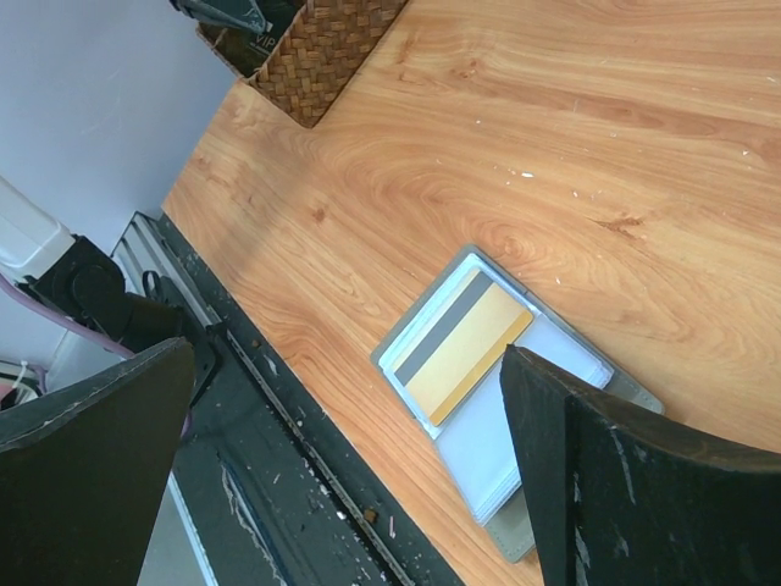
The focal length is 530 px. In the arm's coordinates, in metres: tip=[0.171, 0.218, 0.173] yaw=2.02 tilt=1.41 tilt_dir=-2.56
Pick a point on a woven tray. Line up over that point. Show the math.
Woven tray: at (330, 39)
Where the gripper would land: (568, 443)
Gap right in the picture: about -0.135 m
Gap up in the picture: about 0.378 m
Picture right, in the arm's axes = (cos(yaw), sin(yaw)) = (cos(2.02), sin(2.02)) = (-0.434, 0.901)
Picture up, in the arm's axes = (-sin(yaw), cos(yaw)) = (-0.901, -0.434)
Move = gap right * picture right + gap up * picture up = -0.135 * (-0.434, 0.901) + 0.378 * (-0.901, -0.434) = (-0.282, -0.286) m
Goal = tip + move = (0.171, 0.218) + (-0.282, -0.286) = (-0.111, -0.068) m
Length of the move = sqrt((-0.282)^2 + (-0.286)^2) = 0.402 m
Lined up before moving (within 0.02 m)? 0.402 >= 0.02, so no
